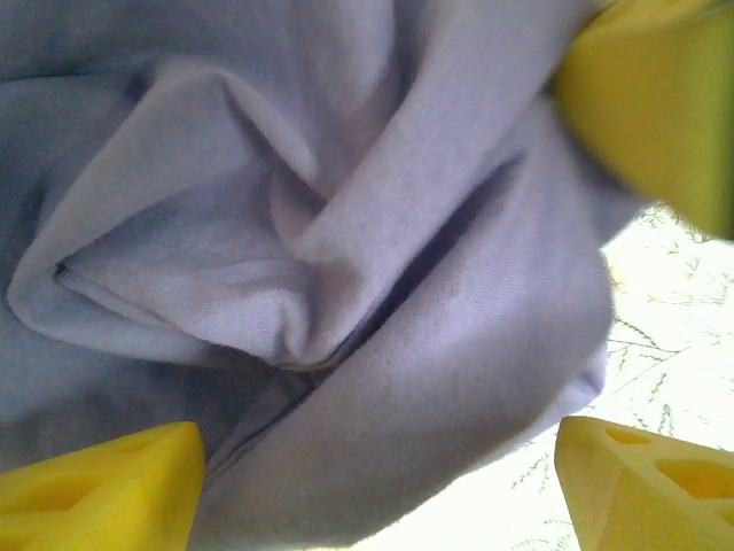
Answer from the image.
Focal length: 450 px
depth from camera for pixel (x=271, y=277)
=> roughly 10.0 centimetres
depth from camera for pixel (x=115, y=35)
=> roughly 10.4 centimetres
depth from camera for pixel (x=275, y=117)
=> roughly 9.5 centimetres
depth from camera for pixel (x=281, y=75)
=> roughly 9.6 centimetres
